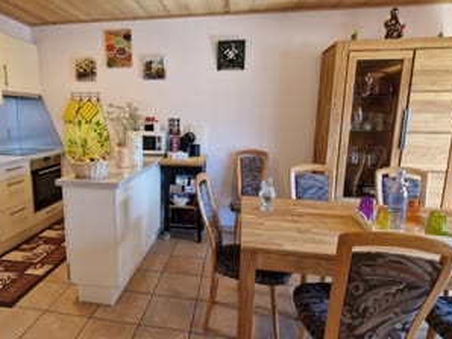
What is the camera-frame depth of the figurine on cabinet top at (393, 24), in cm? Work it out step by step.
Opposite edges: (394, 7), (394, 38)
Physical size across the view ~ 27.6 cm
Apparent size = 38 - 7 = 31 px
Focal length ~ 310 px
Distance from the camera = focal length * physical size / apparent size = 310 * 27.6 / 31 = 276.0 cm
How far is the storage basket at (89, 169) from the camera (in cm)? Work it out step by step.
Opposite edges: (70, 167), (109, 167)
Physical size across the view ~ 25.9 cm
Apparent size = 109 - 70 = 39 px
Distance from the camera = focal length * physical size / apparent size = 310 * 25.9 / 39 = 205.9 cm
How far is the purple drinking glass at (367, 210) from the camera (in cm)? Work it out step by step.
Opposite edges: (369, 196), (367, 220)
Physical size across the view ~ 12.6 cm
Apparent size = sqrt((369 - 367)**2 + (220 - 196)**2) = 24 px
Distance from the camera = focal length * physical size / apparent size = 310 * 12.6 / 24 = 162.8 cm
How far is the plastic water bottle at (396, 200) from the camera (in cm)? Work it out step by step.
Opposite edges: (399, 170), (394, 229)
Physical size across the view ~ 30.5 cm
Apparent size = sqrt((399 - 394)**2 + (229 - 170)**2) = 59 px
Distance from the camera = focal length * physical size / apparent size = 310 * 30.5 / 59 = 160.3 cm
